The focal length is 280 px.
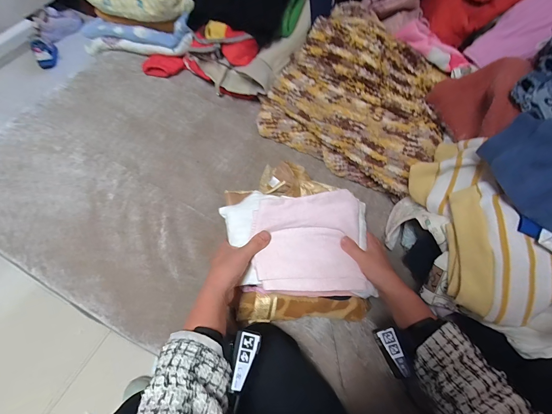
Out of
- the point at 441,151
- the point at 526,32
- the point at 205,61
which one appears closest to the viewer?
the point at 441,151

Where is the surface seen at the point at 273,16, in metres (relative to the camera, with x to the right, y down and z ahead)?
(-0.006, -0.392, 0.585)

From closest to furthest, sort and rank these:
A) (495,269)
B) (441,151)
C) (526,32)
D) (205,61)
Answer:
(495,269) < (441,151) < (526,32) < (205,61)

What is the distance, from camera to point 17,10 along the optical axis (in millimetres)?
1173

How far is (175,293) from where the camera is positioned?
0.500 meters

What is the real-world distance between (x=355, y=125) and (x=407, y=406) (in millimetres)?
477

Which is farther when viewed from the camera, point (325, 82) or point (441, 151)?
point (325, 82)

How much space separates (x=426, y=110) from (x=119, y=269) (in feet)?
2.119

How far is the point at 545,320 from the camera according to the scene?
37.9cm

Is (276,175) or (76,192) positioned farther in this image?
(76,192)

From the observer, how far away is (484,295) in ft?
1.198

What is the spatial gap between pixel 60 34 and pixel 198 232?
1.377 m

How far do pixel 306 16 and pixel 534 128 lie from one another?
49.4 centimetres

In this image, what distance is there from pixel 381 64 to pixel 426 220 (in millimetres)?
320

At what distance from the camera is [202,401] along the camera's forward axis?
0.289 m

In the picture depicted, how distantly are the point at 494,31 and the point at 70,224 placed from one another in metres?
0.918

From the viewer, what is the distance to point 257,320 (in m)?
0.473

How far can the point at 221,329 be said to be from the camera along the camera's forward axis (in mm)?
370

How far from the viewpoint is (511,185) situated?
1.184 ft

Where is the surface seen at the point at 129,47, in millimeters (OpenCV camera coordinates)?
(-379, -414, 744)

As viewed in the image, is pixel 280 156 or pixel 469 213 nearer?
pixel 469 213

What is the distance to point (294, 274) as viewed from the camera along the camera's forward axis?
0.440m

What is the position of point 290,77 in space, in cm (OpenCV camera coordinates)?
(3.1, -27.2, 59.7)
